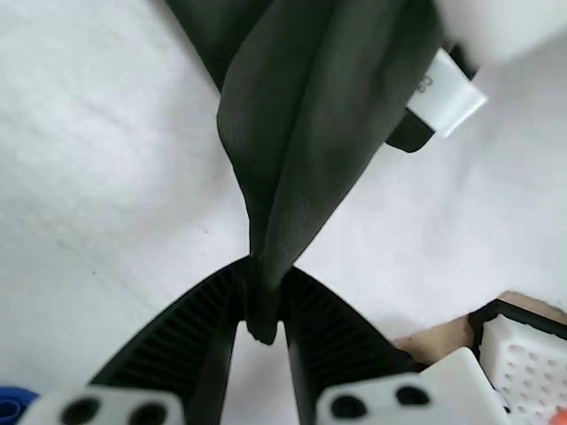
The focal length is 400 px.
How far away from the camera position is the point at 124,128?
0.506 feet

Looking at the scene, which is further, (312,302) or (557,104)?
(557,104)

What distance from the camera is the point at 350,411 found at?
0.07 m

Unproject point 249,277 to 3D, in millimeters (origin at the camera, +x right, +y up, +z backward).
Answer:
(-11, -20, -125)

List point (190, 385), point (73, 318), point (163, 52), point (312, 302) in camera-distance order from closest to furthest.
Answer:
point (190, 385) → point (312, 302) → point (163, 52) → point (73, 318)

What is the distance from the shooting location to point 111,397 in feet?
0.24

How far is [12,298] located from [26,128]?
8.3 centimetres

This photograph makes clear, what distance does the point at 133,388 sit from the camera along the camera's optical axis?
3.08 inches

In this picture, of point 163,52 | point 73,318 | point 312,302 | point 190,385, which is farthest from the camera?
point 73,318

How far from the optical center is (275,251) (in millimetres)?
124

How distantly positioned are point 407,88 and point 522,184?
74 millimetres

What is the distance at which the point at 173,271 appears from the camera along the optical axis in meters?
0.18

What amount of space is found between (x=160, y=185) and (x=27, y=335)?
0.348 ft

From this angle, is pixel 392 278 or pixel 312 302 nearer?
pixel 312 302

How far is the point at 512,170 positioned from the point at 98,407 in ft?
0.53

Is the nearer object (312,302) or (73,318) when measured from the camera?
(312,302)

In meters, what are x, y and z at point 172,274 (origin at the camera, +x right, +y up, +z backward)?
(-0.050, -0.028, -0.180)

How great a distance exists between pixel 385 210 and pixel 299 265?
44 millimetres

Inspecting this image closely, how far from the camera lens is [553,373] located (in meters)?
0.18

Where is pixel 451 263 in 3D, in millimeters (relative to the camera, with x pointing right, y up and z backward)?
(75, -22, -178)

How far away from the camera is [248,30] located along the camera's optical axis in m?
0.14

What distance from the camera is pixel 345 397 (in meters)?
0.07
